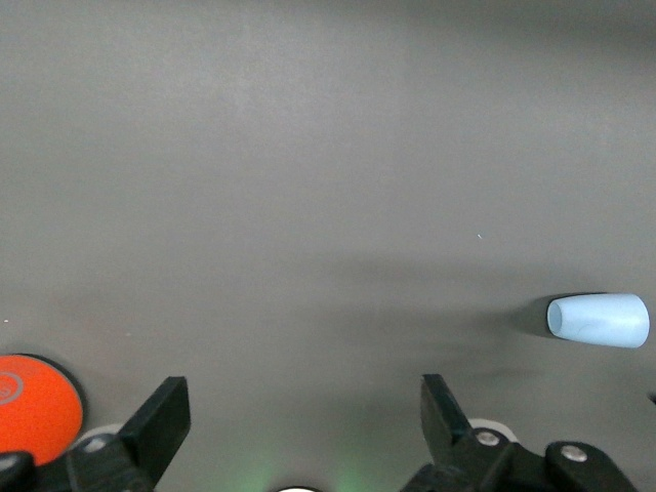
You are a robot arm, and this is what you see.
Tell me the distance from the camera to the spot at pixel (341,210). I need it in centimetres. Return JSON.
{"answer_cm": 56.9}
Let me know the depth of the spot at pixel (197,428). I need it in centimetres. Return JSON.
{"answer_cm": 65.1}
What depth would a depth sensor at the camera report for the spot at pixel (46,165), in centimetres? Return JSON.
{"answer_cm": 55.3}
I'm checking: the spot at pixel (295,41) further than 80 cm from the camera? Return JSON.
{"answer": false}
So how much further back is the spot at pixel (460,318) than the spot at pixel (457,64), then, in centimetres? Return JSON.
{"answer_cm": 8.4}
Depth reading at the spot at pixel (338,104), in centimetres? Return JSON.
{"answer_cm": 53.5}
